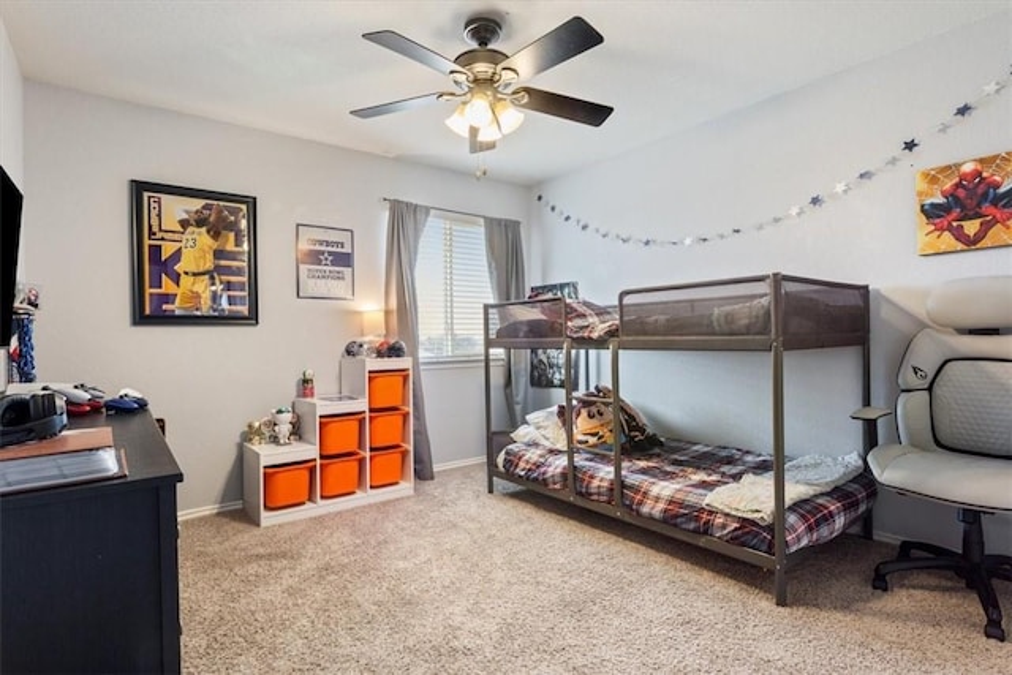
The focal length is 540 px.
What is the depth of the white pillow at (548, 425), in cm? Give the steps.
Opposite edges: (547, 407), (563, 449)
Real size ≈ 31.5 cm
Apparent size = sqrt((563 - 547)^2 + (449 - 407)^2) = 45 px
Depth = focal length * real size / apparent size = 540 * 31.5 / 45 = 378.0 cm
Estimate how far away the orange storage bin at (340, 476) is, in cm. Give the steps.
Opposite edges: (340, 456), (340, 496)
Real size ≈ 26.2 cm
Apparent size = 496 - 456 = 40 px
Depth = focal length * real size / apparent size = 540 * 26.2 / 40 = 353.7 cm
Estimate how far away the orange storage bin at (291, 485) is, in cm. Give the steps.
Opposite edges: (262, 485), (311, 485)
Real size ≈ 29.5 cm
Apparent size = 311 - 262 = 49 px
Depth = focal length * real size / apparent size = 540 * 29.5 / 49 = 325.1 cm
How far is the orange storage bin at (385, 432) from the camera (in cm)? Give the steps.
Opposite edges: (387, 411), (387, 447)
Real size ≈ 25.1 cm
Apparent size = 447 - 411 = 36 px
Depth = focal length * real size / apparent size = 540 * 25.1 / 36 = 376.5 cm
